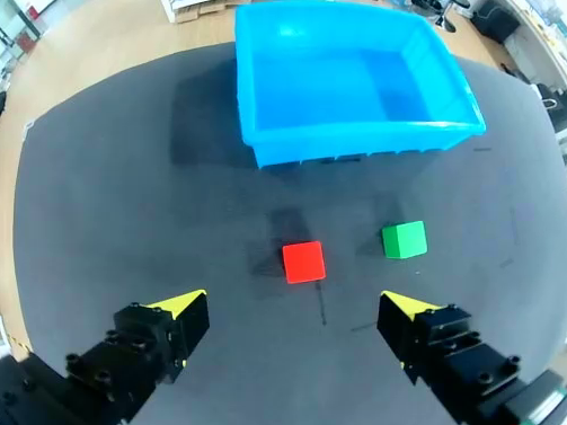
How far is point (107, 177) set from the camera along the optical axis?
0.208 metres

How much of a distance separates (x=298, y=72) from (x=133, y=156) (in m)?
0.201

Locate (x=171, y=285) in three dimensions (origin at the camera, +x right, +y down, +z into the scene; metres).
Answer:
(-0.103, 0.068, 0.195)

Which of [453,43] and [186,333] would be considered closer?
[186,333]

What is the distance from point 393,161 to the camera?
0.220 m

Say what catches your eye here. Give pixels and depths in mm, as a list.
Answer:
- red cube [304,263]: 177 mm

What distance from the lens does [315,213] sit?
0.689 ft

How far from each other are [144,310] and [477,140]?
0.378 metres

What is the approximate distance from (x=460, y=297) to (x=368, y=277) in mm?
126

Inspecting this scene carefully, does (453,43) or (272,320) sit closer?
(272,320)

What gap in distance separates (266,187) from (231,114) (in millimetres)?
87

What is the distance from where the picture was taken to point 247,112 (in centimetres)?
14.7

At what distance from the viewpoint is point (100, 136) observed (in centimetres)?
21.5

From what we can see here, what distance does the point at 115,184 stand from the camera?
0.679ft

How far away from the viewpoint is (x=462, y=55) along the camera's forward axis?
116.7 cm

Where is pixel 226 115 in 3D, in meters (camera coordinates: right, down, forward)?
(-0.059, -0.099, 0.224)

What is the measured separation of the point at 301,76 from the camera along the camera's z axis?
22.8cm

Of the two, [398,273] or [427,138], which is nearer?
[427,138]
